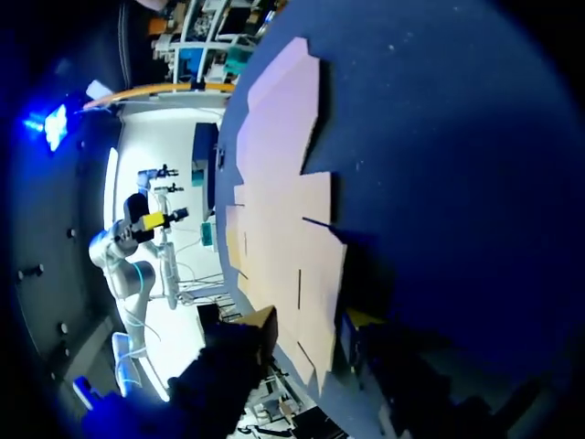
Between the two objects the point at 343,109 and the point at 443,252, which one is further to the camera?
the point at 343,109

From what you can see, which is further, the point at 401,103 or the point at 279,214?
the point at 279,214

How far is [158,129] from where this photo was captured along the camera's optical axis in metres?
2.22

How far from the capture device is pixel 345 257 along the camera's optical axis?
0.12m

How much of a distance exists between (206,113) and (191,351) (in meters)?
4.30

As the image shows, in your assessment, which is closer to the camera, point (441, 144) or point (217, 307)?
point (441, 144)

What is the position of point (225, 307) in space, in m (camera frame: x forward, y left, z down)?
(2.147, 1.018, 0.920)

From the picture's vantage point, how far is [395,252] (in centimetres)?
9.3

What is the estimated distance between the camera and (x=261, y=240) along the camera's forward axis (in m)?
0.26

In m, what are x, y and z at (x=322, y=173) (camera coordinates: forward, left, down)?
(0.135, -0.012, -0.045)

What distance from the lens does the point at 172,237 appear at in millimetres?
2505

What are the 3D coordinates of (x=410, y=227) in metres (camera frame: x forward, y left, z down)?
(0.084, -0.052, -0.004)

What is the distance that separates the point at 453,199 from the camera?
2.50 inches

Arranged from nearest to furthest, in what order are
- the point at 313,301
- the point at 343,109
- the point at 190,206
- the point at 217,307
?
the point at 343,109
the point at 313,301
the point at 217,307
the point at 190,206

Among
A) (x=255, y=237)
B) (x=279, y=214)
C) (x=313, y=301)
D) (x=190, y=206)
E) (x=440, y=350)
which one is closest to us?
(x=440, y=350)

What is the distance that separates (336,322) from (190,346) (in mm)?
3626

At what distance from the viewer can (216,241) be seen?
104.67 inches

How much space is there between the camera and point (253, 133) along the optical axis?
26.5 centimetres

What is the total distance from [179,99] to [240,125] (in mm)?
3434

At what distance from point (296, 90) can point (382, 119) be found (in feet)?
0.37

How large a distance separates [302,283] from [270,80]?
271mm

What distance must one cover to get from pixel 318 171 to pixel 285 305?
0.15 metres

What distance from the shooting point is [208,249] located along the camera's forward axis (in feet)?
9.28
